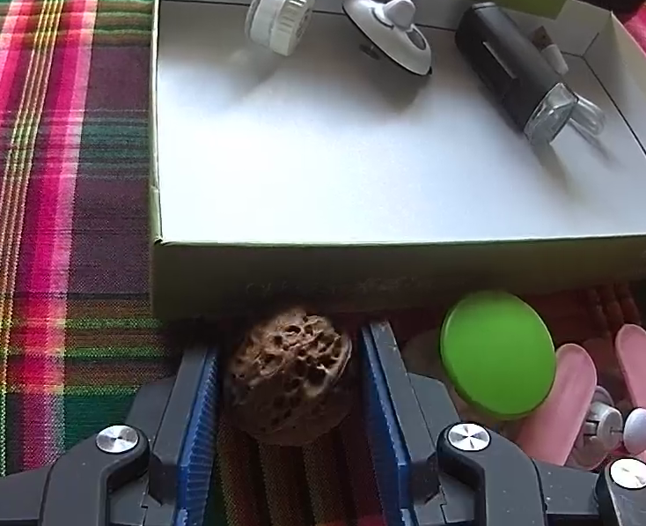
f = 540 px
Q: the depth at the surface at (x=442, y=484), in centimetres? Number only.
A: 7.8
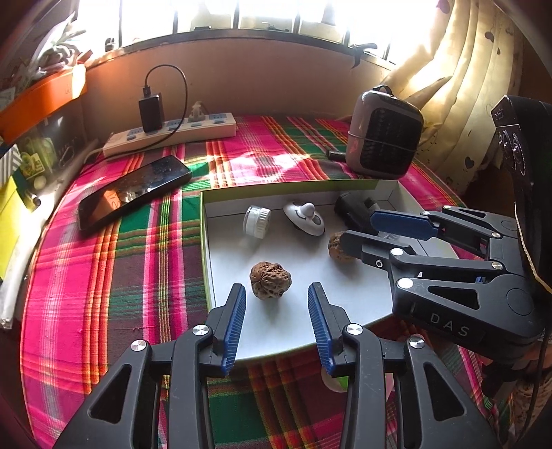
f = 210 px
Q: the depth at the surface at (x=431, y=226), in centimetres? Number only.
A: 12.4
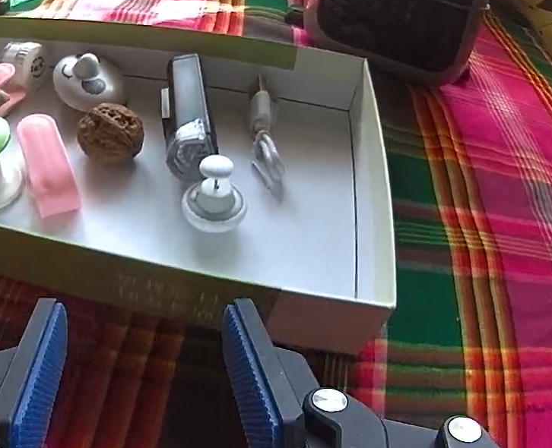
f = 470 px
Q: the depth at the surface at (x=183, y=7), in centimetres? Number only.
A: 31.9
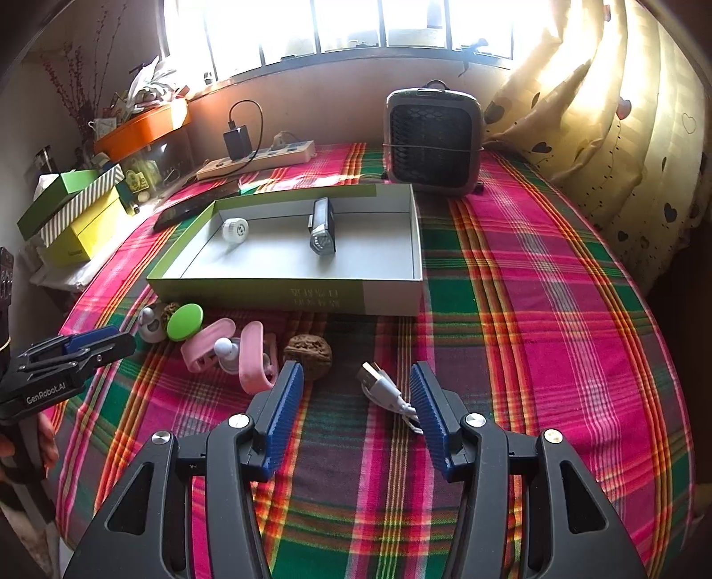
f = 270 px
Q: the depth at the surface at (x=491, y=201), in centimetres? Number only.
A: 30.2
